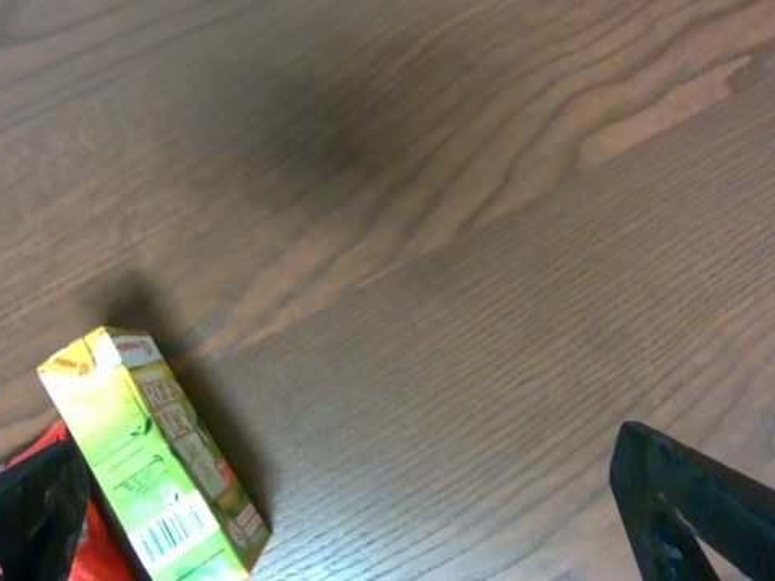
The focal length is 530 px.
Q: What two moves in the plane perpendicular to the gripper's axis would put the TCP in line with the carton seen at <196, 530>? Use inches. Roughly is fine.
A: left 2 inches, down 5 inches
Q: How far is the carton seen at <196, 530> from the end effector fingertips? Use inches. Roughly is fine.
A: about 6 inches
